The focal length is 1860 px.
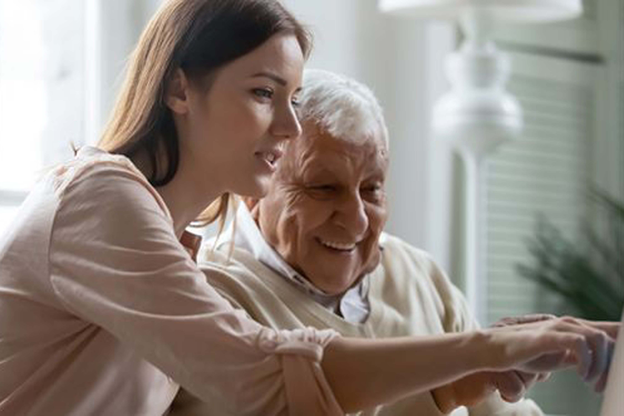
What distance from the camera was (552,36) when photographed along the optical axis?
6.29 metres

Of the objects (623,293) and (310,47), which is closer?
(310,47)

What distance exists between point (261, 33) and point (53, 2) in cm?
235

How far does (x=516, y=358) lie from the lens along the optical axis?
173cm

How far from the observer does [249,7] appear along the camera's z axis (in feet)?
6.53

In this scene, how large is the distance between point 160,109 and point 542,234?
427 centimetres

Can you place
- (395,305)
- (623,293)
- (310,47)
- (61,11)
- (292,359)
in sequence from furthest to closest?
1. (623,293)
2. (61,11)
3. (395,305)
4. (310,47)
5. (292,359)

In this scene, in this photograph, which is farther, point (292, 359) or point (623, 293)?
point (623, 293)

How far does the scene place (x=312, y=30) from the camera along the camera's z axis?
9.83 ft

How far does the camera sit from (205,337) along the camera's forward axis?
1777mm

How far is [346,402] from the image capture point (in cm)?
182

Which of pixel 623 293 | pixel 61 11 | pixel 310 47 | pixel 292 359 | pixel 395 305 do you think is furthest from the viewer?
pixel 623 293

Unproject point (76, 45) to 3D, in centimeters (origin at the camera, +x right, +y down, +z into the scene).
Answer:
(-55, -38, 433)

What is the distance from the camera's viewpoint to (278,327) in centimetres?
234

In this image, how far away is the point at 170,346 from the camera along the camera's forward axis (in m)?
1.78

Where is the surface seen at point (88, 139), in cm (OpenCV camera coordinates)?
(-51, -16, 424)

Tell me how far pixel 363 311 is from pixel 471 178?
2.97 m

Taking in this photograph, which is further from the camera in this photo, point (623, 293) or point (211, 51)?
point (623, 293)

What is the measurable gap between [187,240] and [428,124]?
3.34 m

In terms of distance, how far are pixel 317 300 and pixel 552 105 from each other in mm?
3998

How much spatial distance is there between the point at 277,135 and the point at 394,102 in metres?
3.42

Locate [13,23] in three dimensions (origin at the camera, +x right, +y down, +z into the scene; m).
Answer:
(-0.67, -0.41, 4.16)

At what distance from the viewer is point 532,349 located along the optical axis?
1.71 metres
